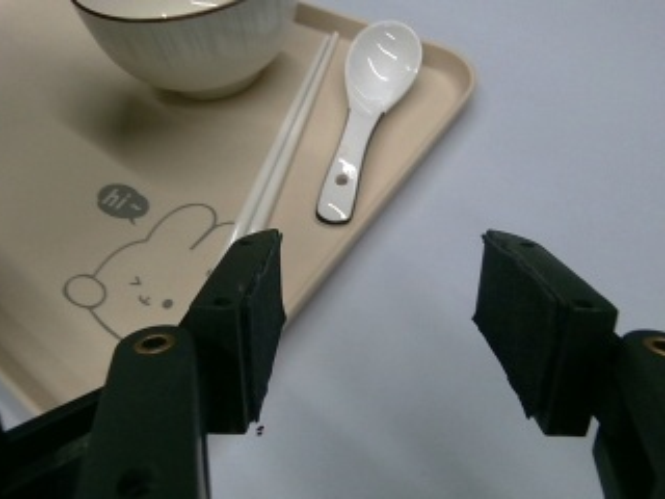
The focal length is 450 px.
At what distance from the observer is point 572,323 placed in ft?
0.232

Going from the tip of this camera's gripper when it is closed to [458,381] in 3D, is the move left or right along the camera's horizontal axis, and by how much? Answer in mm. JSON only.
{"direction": "right", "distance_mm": 36}

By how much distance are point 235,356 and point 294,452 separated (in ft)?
0.326

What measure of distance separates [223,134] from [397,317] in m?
0.142

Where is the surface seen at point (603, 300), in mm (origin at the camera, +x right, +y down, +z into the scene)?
(44, 8, 73)

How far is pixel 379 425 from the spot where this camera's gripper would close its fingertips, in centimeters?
7.4

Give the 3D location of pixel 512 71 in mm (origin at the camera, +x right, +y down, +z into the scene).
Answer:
(107, -106, 266)

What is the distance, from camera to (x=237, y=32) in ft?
0.704

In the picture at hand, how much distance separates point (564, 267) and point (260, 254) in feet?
0.192

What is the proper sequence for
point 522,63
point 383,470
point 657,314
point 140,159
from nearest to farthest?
1. point 383,470
2. point 657,314
3. point 140,159
4. point 522,63

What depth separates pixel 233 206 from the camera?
0.219m

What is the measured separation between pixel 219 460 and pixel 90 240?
0.122 metres

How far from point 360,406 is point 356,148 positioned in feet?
0.392

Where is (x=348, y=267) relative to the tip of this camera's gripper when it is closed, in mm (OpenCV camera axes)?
(-4, 1, 85)

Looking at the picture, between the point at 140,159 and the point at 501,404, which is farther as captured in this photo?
the point at 140,159

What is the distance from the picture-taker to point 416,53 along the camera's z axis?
0.251m

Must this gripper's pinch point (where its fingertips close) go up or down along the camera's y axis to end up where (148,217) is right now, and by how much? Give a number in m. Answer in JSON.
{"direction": "up", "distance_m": 0.022}

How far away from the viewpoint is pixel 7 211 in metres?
0.229

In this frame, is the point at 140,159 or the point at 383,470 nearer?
the point at 383,470

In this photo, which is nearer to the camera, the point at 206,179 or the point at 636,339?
the point at 636,339

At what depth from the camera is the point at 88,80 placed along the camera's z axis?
28.7 cm

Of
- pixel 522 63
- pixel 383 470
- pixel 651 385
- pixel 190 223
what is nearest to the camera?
pixel 651 385

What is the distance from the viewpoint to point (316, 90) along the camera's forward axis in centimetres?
26.3

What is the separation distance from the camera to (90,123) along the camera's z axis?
26.2cm

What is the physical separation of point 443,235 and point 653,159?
0.389 feet

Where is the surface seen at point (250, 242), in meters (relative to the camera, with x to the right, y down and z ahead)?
(-0.018, -0.002, 0.098)

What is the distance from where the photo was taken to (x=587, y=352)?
2.83 inches
